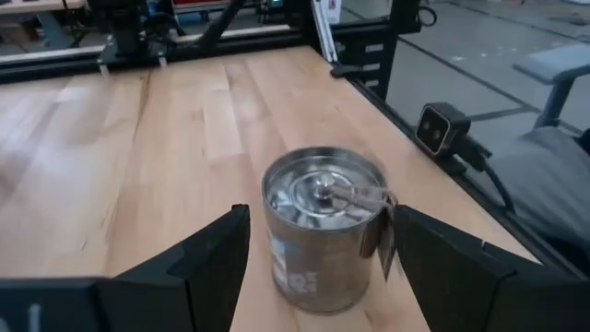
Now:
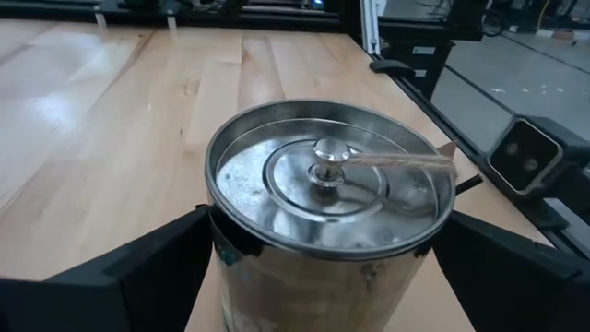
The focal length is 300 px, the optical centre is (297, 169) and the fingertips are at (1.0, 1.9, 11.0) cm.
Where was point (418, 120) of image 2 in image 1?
[372, 115]
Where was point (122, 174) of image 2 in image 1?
[174, 188]
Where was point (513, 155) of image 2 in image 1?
[427, 129]
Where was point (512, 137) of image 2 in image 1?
[425, 118]
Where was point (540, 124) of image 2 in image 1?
[439, 108]
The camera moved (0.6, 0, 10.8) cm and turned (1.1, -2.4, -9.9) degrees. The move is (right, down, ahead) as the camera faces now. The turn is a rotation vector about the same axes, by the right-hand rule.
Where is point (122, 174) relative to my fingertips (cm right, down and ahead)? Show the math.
In image 1: (174, 188)
Lens distortion: small
Without the rotation = (174, 188) rotated by (-1.1, 2.4, 9.9) degrees = (186, 173)
Disparity in x = 186 − 122 = 64 px
Pixels from centre = 186 − 297 = -111 px
Depth = (focal length × move right − pixels from centre × move ahead) / disparity = (300 × 0.6 − (-111) × 10.8) / 64 = (180 − (-1198.8)) / 64 = 1378.8 / 64 = 21.5 cm
Right of the camera ≈ -12.7 cm
Down from the camera ≈ 0.4 cm
Offset = (right, down, depth) − fingertips = (-12.7, 0.4, 21.5) − (1.0, 1.9, 11.0) = (-13.7, -1.5, 10.5) cm
Between the fingers? no
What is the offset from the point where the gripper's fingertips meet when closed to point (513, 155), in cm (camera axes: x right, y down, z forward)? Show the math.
In image 1: (427, 129)
Lens distortion: small
Without the rotation = (427, 129) rotated by (-1.1, 2.4, 9.9) degrees = (447, 159)
Disparity in x = 447 − 513 = -66 px
Pixels from centre = 447 − 297 = 150 px
Depth = (focal length × move right − pixels from centre × move ahead) / disparity = (300 × 0.6 − 150 × 10.8) / (-66) = (180 − 1620) / (-66) = -1440 / (-66) = 21.8 cm
Right of the camera ≈ 15.9 cm
Down from the camera ≈ -1.0 cm
Offset = (right, down, depth) − fingertips = (15.9, -1.0, 21.8) − (1.0, 1.9, 11.0) = (14.9, -2.9, 10.8) cm
Between the fingers? no
